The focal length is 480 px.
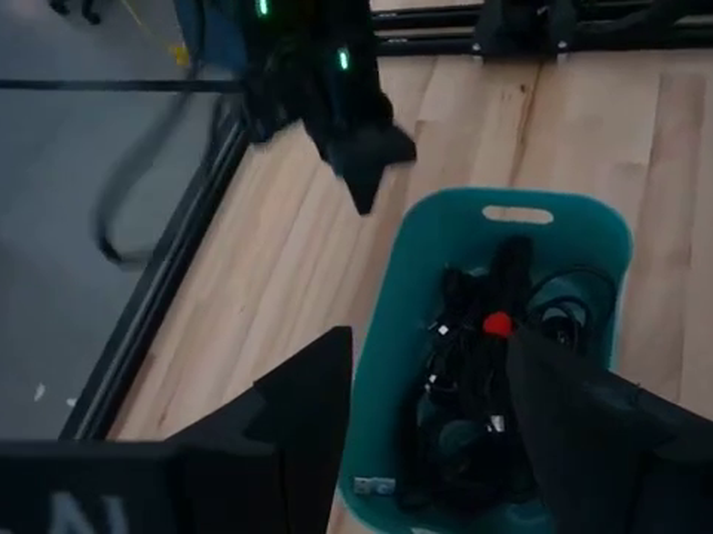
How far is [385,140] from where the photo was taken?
32.3 centimetres

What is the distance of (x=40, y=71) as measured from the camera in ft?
9.981

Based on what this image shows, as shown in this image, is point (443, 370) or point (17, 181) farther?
point (17, 181)

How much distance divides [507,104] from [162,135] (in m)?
2.104

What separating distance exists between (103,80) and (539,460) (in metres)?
3.201

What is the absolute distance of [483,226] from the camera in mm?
443

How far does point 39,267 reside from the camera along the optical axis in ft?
7.300

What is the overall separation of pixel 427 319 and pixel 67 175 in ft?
8.306

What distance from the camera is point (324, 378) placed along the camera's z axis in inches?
3.14

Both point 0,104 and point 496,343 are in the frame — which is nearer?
point 496,343

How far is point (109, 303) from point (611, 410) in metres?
2.161

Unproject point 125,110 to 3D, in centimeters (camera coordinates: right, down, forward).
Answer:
(-117.1, -79.9, 254.4)

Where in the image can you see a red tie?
(498, 325)

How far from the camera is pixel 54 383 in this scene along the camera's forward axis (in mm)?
1890

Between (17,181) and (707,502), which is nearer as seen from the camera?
(707,502)

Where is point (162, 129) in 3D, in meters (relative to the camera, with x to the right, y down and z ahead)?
(-0.913, -0.652, 2.355)

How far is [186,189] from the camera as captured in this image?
2.094 meters

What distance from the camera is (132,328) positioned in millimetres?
633
